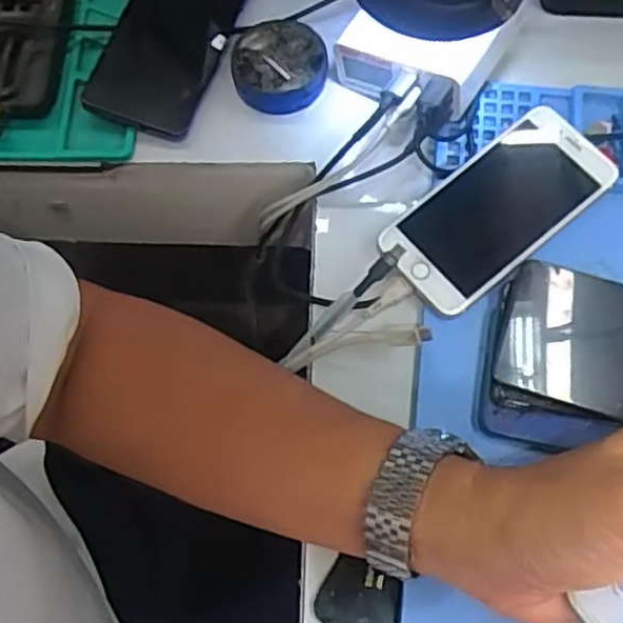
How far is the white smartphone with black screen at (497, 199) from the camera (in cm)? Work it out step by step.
Edges: (408, 284), (584, 137)
Actual size: about 13.1 cm
Size in pixels = sqrt((584 - 408)^2 + (284 - 137)^2) = 229 px
Focal length: about 710 px
Distance = focal length * actual size / size in pixels = 710 * 13.1 / 229 = 40.6 cm
